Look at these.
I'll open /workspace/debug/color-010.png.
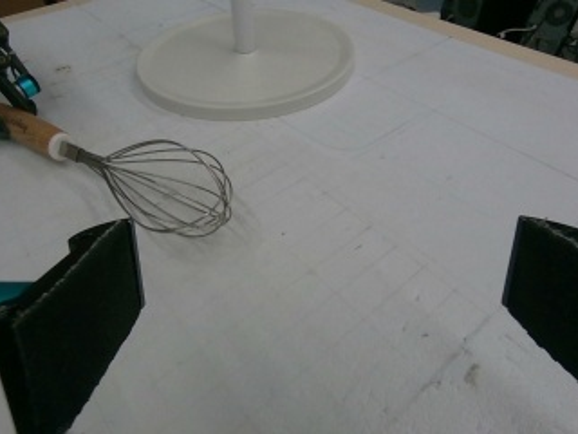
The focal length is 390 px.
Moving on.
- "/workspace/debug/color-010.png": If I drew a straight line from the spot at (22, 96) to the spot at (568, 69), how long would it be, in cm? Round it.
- Close to 46 centimetres.
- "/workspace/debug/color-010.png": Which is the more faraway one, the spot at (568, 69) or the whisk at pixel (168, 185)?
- I'd go with the spot at (568, 69).
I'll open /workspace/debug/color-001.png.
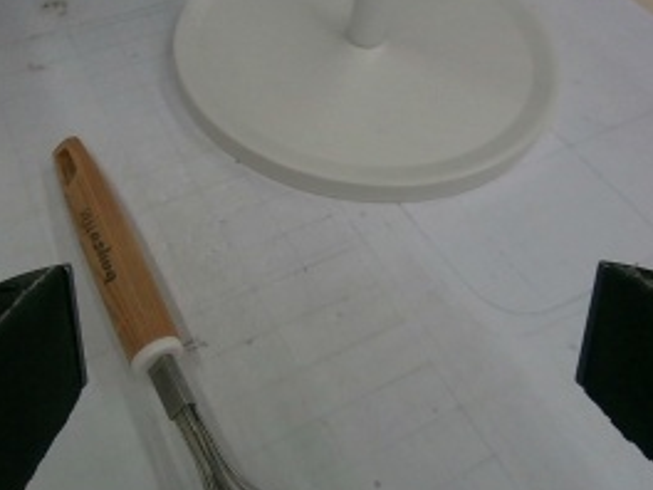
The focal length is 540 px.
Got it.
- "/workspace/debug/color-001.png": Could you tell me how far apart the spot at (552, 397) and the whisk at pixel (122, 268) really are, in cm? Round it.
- Around 17 centimetres.
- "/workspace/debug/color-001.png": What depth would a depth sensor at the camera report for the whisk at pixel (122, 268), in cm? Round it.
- 19 centimetres from the camera.
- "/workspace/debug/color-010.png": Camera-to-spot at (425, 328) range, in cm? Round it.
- The depth is 19 centimetres.
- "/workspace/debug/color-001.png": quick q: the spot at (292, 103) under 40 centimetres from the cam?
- yes
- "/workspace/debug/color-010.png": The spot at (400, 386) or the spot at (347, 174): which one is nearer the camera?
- It looks like the spot at (400, 386) is nearer.
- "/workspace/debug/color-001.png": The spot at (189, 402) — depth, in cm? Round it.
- About 18 centimetres from the camera.
